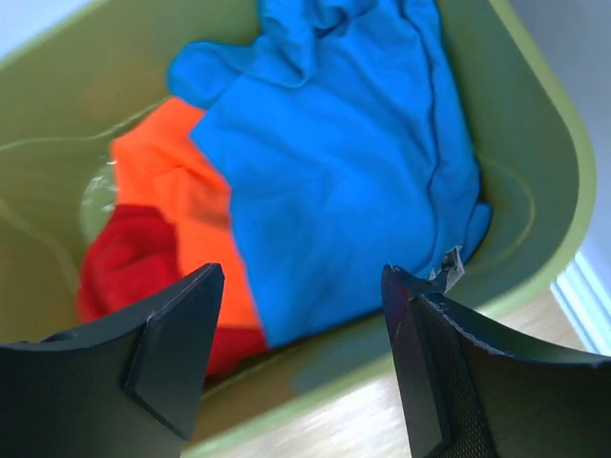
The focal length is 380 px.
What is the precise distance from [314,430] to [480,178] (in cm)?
27.6

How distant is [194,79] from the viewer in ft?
0.97

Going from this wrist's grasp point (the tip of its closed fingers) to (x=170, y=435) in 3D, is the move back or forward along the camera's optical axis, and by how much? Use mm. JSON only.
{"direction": "back", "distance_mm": 53}

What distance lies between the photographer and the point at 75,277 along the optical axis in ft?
1.10

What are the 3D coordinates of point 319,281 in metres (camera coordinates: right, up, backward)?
(0.009, -0.039, -0.279)

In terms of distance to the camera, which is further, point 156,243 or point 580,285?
point 580,285

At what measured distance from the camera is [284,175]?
287 millimetres

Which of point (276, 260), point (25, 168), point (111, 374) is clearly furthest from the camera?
point (25, 168)

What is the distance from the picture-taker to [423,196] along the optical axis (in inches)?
10.88

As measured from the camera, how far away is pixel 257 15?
289 mm

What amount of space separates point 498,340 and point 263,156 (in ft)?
0.79

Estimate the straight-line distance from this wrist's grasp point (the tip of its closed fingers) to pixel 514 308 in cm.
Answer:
11.9

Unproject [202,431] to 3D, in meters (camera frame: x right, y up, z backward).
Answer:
(-0.062, -0.122, -0.222)

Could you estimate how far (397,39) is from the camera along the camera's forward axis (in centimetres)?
26.4

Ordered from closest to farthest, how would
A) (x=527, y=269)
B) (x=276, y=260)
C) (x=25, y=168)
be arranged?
(x=527, y=269), (x=276, y=260), (x=25, y=168)

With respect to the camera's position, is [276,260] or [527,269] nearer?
[527,269]

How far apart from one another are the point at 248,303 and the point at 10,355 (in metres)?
0.24

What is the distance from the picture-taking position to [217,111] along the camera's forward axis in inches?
11.96

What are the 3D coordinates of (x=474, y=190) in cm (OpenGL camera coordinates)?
(13.0, 3.0, -28.9)

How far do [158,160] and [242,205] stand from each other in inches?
3.89

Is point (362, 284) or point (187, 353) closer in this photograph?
point (187, 353)

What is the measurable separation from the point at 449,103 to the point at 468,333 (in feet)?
0.74

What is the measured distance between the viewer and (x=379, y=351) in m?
0.20

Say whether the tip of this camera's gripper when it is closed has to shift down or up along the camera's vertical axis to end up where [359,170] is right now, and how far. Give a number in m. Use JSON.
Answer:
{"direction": "up", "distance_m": 0.060}

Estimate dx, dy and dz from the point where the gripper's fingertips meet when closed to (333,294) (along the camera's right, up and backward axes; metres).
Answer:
(0.023, -0.031, -0.132)

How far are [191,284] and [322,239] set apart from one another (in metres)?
0.17

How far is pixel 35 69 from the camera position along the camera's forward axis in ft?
0.80
